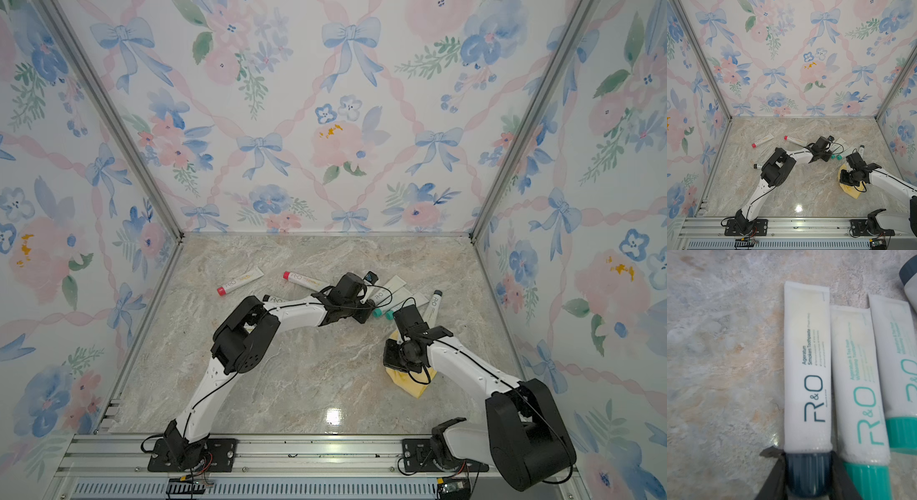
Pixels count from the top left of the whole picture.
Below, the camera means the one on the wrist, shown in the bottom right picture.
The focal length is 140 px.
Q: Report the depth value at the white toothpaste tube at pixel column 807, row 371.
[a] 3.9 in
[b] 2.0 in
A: a
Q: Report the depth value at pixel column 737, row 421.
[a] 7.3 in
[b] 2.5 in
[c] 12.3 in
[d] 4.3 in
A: d
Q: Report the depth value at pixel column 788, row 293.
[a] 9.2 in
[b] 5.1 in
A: b
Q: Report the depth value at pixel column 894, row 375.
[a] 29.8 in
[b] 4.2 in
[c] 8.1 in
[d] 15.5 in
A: b
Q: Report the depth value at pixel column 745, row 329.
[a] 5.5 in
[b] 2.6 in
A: a
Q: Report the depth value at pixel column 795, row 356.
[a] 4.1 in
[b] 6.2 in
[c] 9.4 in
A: a
